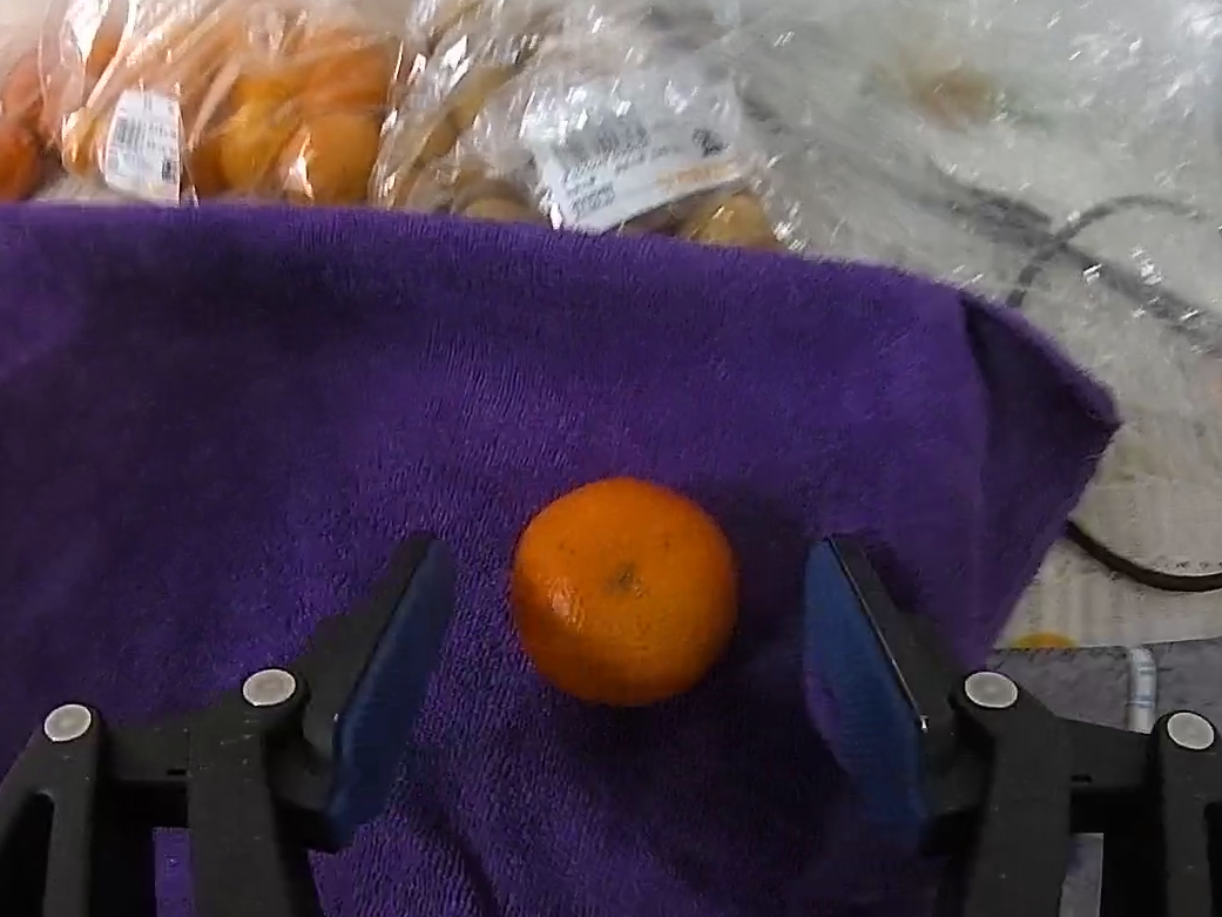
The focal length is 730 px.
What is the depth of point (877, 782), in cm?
6.9
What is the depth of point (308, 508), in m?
0.15
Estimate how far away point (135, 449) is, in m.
0.16
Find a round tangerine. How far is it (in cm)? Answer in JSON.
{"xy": [622, 592], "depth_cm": 11.3}
